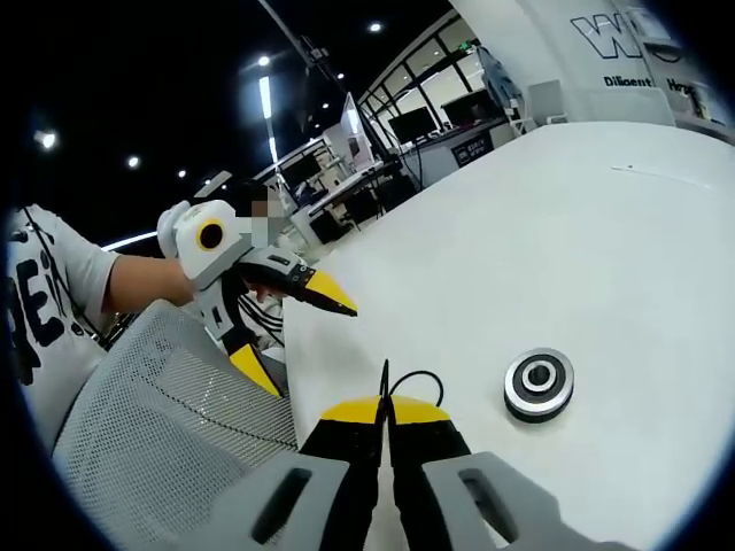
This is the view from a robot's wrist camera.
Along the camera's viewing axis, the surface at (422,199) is 22 in out.
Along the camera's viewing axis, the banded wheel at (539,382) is 4 in out.
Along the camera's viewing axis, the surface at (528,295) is 7 in out.
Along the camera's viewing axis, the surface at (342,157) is 153 in out.
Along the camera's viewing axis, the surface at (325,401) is 8 in out.
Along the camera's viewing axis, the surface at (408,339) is 8 in out.
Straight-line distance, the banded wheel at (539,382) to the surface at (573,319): 3 in.
